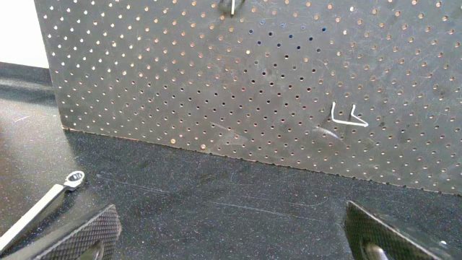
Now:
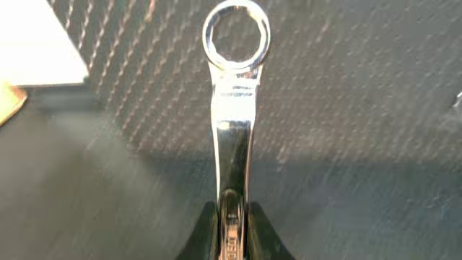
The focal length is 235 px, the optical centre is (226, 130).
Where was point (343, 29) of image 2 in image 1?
[251, 47]
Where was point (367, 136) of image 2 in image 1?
[270, 144]
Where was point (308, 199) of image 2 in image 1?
[212, 186]
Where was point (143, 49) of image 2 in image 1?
[101, 32]
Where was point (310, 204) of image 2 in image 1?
[213, 189]
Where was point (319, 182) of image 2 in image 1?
[226, 176]
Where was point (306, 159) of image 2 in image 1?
[221, 160]
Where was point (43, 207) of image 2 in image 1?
out of view
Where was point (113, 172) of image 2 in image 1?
[34, 144]
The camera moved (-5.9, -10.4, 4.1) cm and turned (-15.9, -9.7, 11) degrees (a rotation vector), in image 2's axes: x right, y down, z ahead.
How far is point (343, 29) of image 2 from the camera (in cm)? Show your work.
Same point in image 1: (251, 47)
Lens distortion: small
Corrected for the turn = (251, 47) rotated by (15.9, 9.7, -11) degrees = (273, -49)
Parallax in y = -49 - 29 = -78 px
Pixels from centre = -49 - 130 = -179 px
Depth = (focal length × move down - pixels from centre × move ahead) / parallax = (235 × (-10.4) - (-179) × 4.1) / (-78) = (-2444 - (-733.9)) / (-78) = -1710.1 / (-78) = 21.9 cm
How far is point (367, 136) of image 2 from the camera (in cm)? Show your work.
Same point in image 1: (270, 144)
Lens distortion: small
Corrected for the turn = (270, 144) rotated by (15.9, 9.7, -11) degrees = (310, 64)
Parallax in y = 64 - 136 = -72 px
Pixels from centre = 64 - 130 = -66 px
Depth = (focal length × move down - pixels from centre × move ahead) / parallax = (235 × (-10.4) - (-66) × 4.1) / (-72) = (-2444 - (-270.6)) / (-72) = -2173.4 / (-72) = 30.2 cm
